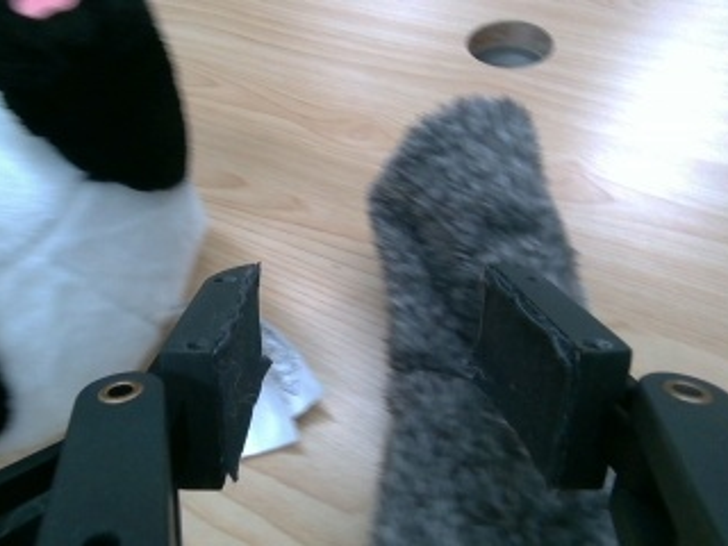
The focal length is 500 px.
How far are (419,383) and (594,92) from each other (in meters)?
0.21

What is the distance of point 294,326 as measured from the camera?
0.20m

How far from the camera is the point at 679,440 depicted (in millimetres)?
60

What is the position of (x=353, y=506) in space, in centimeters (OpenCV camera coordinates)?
(-0.4, 7.7, 16.2)

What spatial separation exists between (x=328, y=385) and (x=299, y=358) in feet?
0.05

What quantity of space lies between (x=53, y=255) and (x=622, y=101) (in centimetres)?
27.2

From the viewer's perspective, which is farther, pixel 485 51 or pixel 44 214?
pixel 485 51

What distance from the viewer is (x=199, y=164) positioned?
260 mm

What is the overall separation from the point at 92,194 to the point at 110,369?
61 mm

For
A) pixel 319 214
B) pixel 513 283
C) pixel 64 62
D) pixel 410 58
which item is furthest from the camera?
pixel 410 58

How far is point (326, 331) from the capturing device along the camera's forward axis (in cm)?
19.9

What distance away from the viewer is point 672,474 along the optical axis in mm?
58

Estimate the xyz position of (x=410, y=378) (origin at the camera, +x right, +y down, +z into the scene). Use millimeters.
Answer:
(13, 30, 139)

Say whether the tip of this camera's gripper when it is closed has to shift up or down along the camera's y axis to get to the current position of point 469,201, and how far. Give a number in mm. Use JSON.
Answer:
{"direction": "up", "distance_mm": 28}

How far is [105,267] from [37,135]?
1.70 inches

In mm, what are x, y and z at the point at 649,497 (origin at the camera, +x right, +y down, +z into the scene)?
(37, 29, 67)

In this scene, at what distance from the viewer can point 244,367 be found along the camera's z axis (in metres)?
0.09

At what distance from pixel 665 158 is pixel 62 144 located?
9.91 inches

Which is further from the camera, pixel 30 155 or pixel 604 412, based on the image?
pixel 30 155

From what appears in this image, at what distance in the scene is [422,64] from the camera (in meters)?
0.30

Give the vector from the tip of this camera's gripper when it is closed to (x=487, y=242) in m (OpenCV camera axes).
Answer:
(0.031, -0.017, 0.019)

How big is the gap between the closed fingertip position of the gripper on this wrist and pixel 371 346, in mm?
84

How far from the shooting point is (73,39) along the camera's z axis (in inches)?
4.69

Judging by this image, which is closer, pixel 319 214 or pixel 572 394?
pixel 572 394

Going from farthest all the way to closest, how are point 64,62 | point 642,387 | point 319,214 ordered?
point 319,214
point 64,62
point 642,387

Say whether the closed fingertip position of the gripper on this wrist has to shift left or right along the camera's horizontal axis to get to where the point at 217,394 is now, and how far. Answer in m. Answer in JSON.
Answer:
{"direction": "left", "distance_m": 0.023}

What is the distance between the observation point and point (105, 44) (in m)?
0.12
